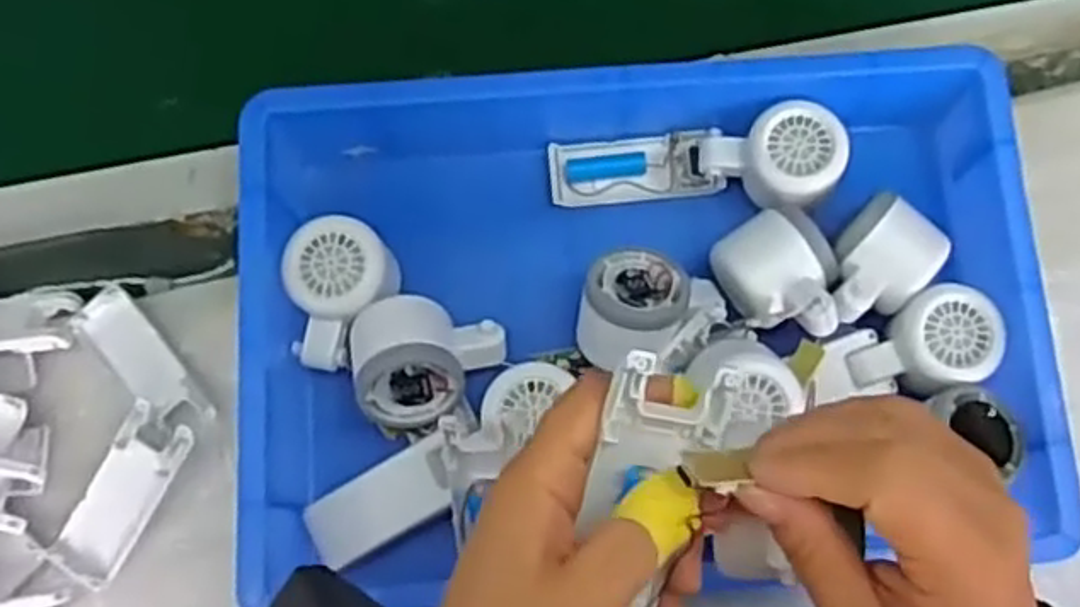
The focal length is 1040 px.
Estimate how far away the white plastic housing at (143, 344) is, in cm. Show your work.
Opposite edges: (95, 294), (206, 422)
Actual span ~ 10.0 cm
Span in the image = sqrt((206 - 95)**2 + (422 - 294)**2) = 169 px
Distance = focal length * actual span / span in the image = 1040 * 10.0 / 169 = 61.5 cm
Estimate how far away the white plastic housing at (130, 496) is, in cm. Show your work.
Opposite edges: (182, 422), (85, 589)
Actual span ~ 11.1 cm
Span in the image = sqrt((182 - 85)**2 + (589 - 422)**2) = 193 px
Distance = focal length * actual span / span in the image = 1040 * 11.1 / 193 = 59.8 cm
